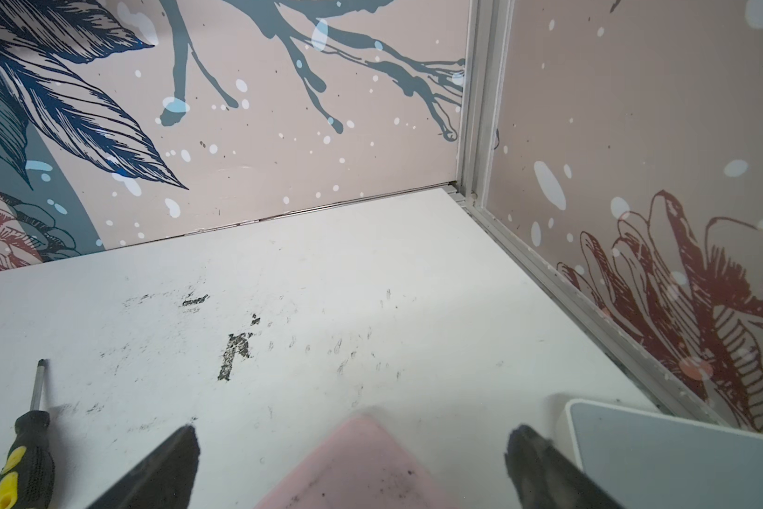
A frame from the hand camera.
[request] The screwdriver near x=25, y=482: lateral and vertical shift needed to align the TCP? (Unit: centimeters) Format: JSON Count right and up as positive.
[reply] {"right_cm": -19.2, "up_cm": -10.4}
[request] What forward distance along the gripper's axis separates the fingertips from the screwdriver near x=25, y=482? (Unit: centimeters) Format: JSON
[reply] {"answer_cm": 5.0}
